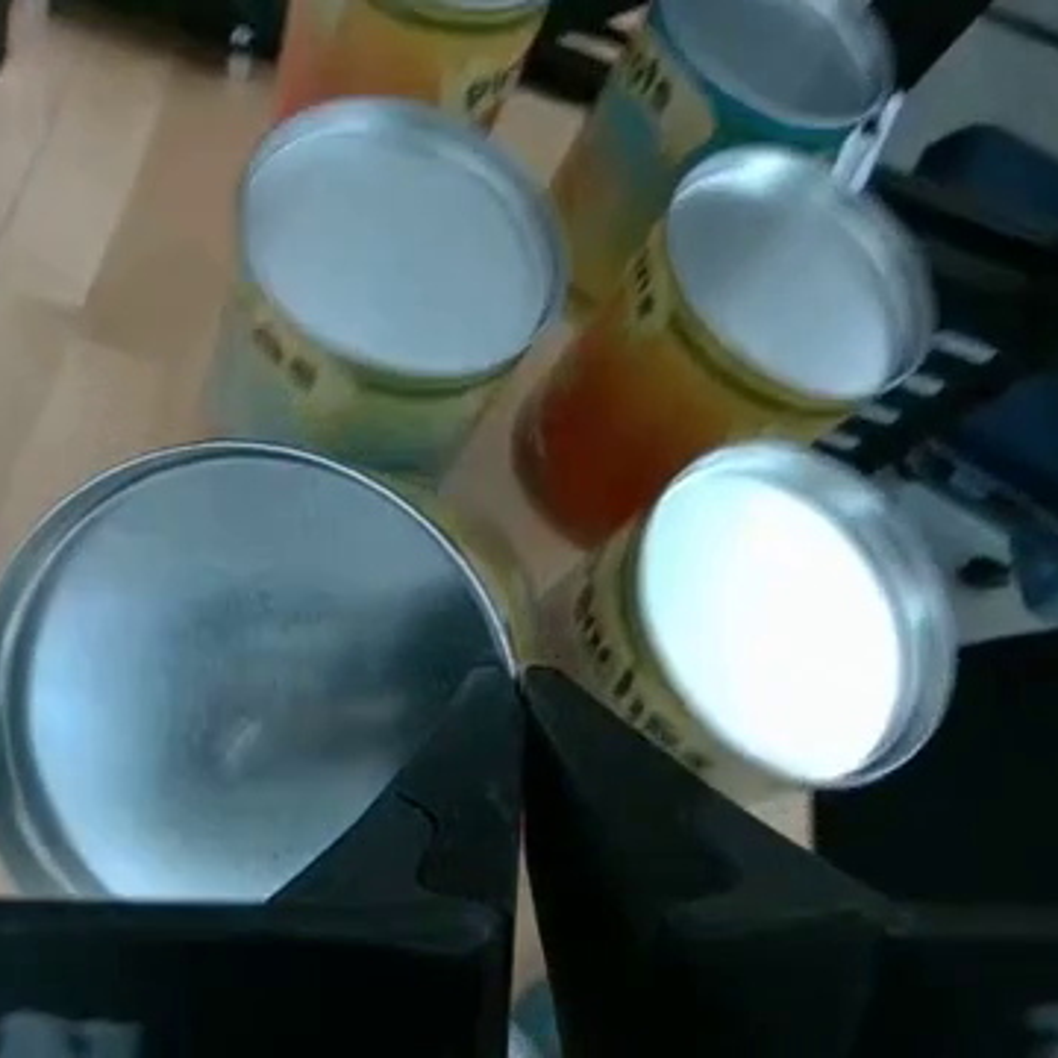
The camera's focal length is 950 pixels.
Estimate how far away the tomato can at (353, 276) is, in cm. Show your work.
Real size ~ 6.3 cm
Endpoints: (242, 249), (545, 323)
Size in pixels = sqrt((545 - 242)**2 + (323 - 249)**2) = 312 px
Depth = focal length * real size / size in pixels = 950 * 6.3 / 312 = 19.2 cm
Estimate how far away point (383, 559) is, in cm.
12.4
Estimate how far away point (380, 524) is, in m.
0.124
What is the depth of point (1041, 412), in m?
0.976
